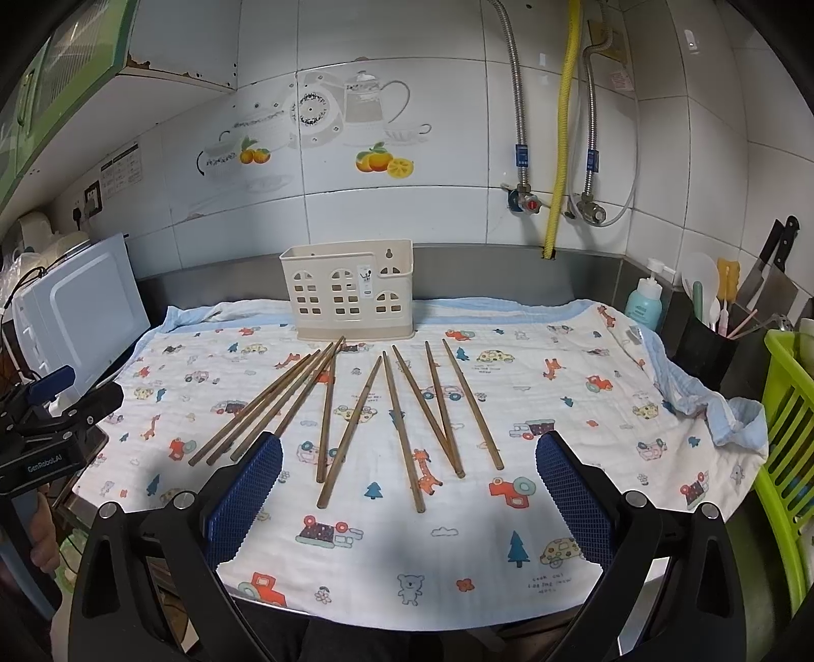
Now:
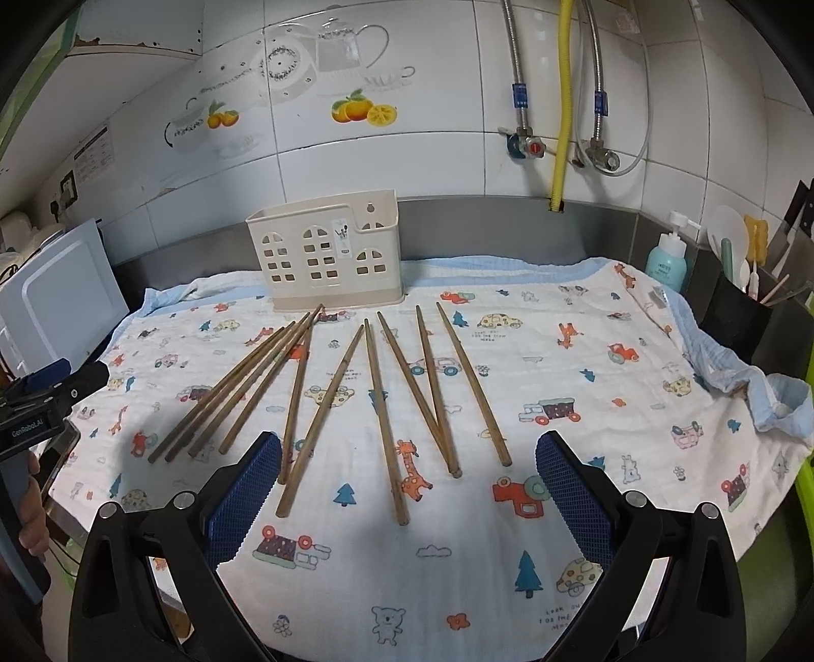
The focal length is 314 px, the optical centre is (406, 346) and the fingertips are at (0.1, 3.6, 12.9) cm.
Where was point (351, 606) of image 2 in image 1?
[381, 575]
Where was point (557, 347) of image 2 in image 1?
[543, 378]
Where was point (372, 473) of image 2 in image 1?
[394, 474]
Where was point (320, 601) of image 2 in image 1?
[355, 572]
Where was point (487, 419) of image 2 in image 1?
[484, 434]
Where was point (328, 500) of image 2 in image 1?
[359, 494]
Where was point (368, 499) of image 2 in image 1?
[391, 494]
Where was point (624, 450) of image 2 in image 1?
[595, 461]
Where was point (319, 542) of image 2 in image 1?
[353, 526]
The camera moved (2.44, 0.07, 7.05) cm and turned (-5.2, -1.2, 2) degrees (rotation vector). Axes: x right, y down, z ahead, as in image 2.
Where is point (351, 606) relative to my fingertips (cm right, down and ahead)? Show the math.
Match in image 1: (381, 575)
Lens distortion: too large to triangulate
Estimated depth ≈ 14.2 cm
Right of the camera ≈ -3.4 cm
Down from the camera ≈ 16.0 cm
Offset = (right, down, depth) − fingertips = (-3.4, 16.0, 14.2) − (0.1, 3.6, 12.9) = (-3.5, 12.4, 1.3) cm
Would closing now pinch that exact spot? no
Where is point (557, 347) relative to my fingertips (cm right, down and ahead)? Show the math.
Match in image 1: (543, 378)
Lens distortion: small
With the camera's turn undone = (543, 378) rotated by (5.2, 1.2, -2) degrees = (551, 345)
Parallax in x = 551 − 557 = -6 px, too small to triangulate
Estimated depth ≈ 32.0 cm
Right of the camera ≈ 16.8 cm
Down from the camera ≈ 0.1 cm
Offset = (right, down, depth) − fingertips = (16.8, 0.1, 32.0) − (0.1, 3.6, 12.9) = (16.7, -3.5, 19.1) cm
Would closing now pinch that exact spot? no
